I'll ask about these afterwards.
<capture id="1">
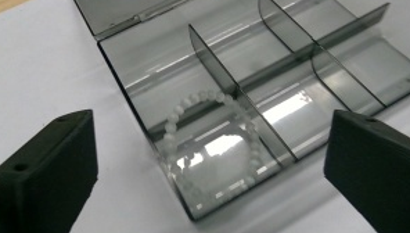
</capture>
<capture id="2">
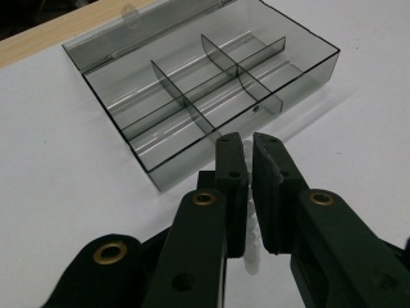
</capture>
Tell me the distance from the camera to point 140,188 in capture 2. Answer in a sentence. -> The depth is 22.8 cm.
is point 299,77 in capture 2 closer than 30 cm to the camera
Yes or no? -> Yes.
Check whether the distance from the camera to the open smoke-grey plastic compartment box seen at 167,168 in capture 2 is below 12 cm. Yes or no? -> No.
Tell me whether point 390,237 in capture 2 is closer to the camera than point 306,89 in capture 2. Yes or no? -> Yes.
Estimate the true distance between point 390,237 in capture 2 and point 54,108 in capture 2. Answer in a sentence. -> That's roughly 31.5 cm.
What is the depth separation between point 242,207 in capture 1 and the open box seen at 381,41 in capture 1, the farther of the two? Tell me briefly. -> Estimated 4.7 cm.
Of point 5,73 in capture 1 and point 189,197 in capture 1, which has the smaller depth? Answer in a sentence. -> It's point 189,197 in capture 1.
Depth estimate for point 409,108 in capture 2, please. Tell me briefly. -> 23.1 cm, roughly.
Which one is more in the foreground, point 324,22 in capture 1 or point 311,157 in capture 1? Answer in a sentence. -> The closer one is point 311,157 in capture 1.
